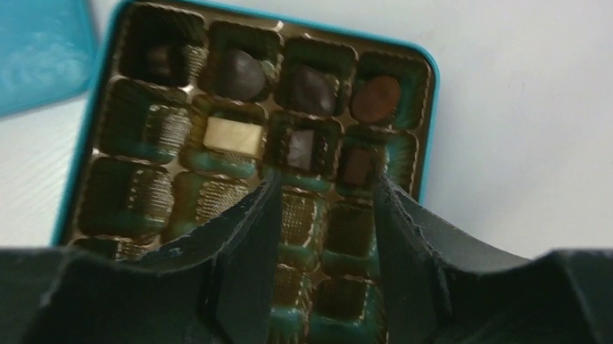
Query: Would the gripper still be short of the matt teal lid after advancing 60 mm in the direction it points? (yes/no)
Result: yes
Query: How far must you still advance to be level with the chocolate at [376, 98]?
Result: Along the gripper's pointing direction, the chocolate at [376, 98] lies ahead of the fingertips by 77 mm.
Query: Sideways distance, fingertips to the matt teal lid?
Result: For the fingers to line up with the matt teal lid, the hand should shift 198 mm to the left.
